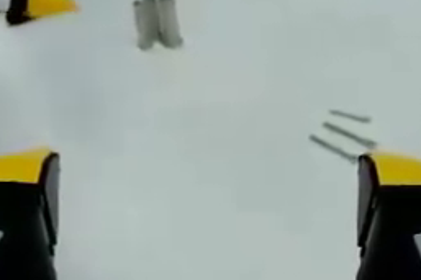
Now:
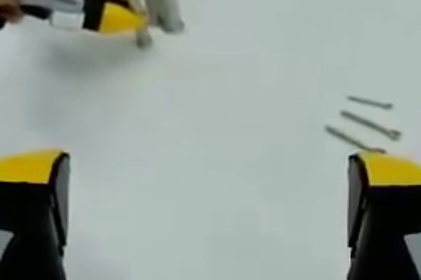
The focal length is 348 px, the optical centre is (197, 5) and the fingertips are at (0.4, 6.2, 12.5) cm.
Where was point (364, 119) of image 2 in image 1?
[344, 130]
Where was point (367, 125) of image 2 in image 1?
[348, 136]
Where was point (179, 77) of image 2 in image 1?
[175, 88]
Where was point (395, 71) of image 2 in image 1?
[375, 89]
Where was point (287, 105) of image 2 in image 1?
[276, 117]
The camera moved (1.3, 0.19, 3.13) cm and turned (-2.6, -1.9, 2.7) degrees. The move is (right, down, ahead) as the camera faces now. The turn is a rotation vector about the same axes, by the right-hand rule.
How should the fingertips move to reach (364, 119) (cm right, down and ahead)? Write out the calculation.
Same point in image 1: (344, 130)
Lens distortion: too large to triangulate
Estimated depth ≈ 23.9 cm
Right of the camera ≈ 13.0 cm
Down from the camera ≈ 8.9 cm
Offset = (right, down, depth) - fingertips = (13.0, 8.9, 23.9) - (0.4, 6.2, 12.5) = (12.6, 2.7, 11.4) cm
Is that point where the fingertips would close? no
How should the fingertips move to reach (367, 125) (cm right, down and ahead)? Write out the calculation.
Same point in image 1: (348, 136)
Lens distortion: too large to triangulate
Estimated depth ≈ 23.3 cm
Right of the camera ≈ 13.0 cm
Down from the camera ≈ 9.2 cm
Offset = (right, down, depth) - fingertips = (13.0, 9.2, 23.3) - (0.4, 6.2, 12.5) = (12.6, 3.0, 10.8) cm
Is that point where the fingertips would close? no
